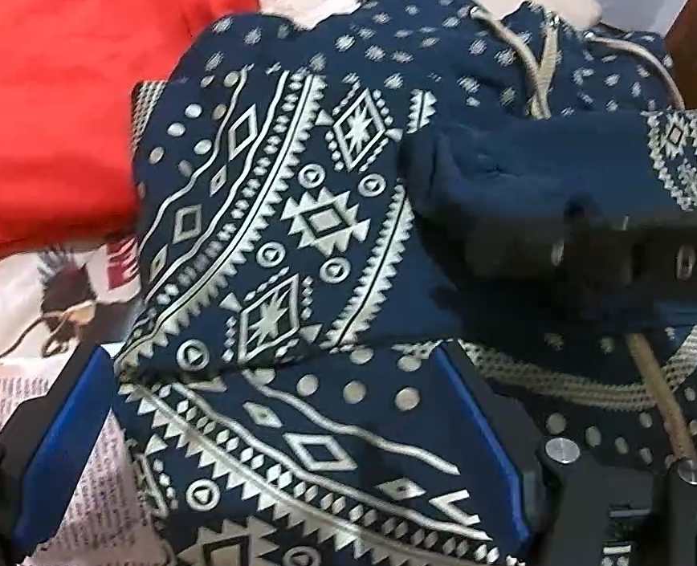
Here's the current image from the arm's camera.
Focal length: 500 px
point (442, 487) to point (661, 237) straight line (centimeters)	11.0
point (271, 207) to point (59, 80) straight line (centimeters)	15.6
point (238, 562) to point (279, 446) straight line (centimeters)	4.7
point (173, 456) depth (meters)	0.172
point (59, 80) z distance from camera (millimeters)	235
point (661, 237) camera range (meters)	0.098
